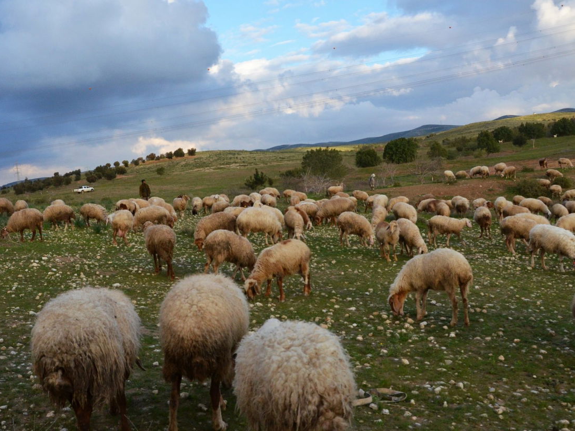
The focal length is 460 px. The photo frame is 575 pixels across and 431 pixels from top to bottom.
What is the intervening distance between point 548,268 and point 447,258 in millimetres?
9910

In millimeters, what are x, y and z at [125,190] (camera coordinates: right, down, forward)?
(-24355, -3803, 66873)

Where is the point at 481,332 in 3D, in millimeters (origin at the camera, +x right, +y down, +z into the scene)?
(4768, 2907, 11625)

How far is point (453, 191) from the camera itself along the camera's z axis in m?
43.4

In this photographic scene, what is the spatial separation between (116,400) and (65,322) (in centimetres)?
144

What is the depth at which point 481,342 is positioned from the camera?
10972 millimetres

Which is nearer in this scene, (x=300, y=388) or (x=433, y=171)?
(x=300, y=388)

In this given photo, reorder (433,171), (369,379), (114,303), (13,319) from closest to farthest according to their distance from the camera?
(114,303) → (369,379) → (13,319) → (433,171)

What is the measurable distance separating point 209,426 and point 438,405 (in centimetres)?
384

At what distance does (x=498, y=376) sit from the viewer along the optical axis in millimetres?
9093

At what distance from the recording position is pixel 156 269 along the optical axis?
53.2ft

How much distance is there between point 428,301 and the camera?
14.7 m

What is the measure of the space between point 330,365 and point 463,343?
21.8ft

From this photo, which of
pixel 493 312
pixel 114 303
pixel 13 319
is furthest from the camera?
pixel 493 312

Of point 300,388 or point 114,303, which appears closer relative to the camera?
point 300,388

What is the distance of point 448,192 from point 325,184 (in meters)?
19.7

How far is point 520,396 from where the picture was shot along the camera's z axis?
8256 mm

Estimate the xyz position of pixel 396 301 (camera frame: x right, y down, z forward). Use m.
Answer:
(3.00, 2.36, 12.81)

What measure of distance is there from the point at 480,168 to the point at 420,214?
89.0 feet

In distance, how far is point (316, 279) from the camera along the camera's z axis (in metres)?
16.8

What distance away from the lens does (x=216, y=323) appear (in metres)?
6.89

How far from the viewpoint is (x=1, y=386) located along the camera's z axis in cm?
746

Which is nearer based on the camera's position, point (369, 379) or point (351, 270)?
point (369, 379)
